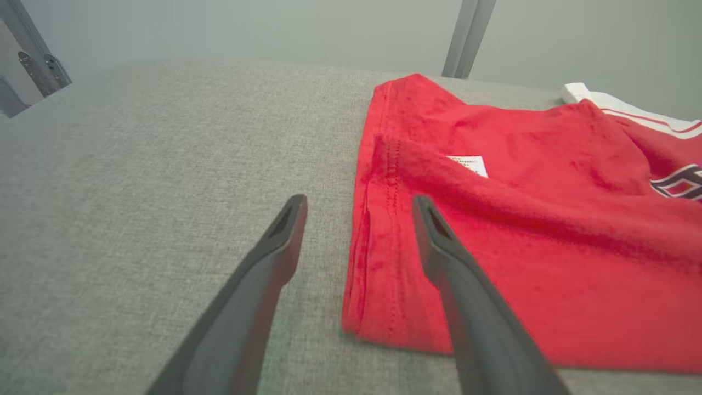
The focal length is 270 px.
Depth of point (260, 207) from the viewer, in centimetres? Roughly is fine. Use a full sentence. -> Relative to the camera, point (260, 207) sits at a depth of 16 cm.
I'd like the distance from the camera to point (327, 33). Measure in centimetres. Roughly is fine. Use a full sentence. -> Point (327, 33) has a depth from the camera of 58 cm.
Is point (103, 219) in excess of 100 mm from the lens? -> yes
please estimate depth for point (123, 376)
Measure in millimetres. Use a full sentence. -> Measured from the camera, point (123, 376) is 99 mm away.
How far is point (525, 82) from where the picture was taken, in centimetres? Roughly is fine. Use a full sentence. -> The distance between the lens and point (525, 82) is 64 cm.
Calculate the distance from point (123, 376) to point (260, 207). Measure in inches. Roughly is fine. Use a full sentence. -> Point (123, 376) and point (260, 207) sit about 4 in from each other.
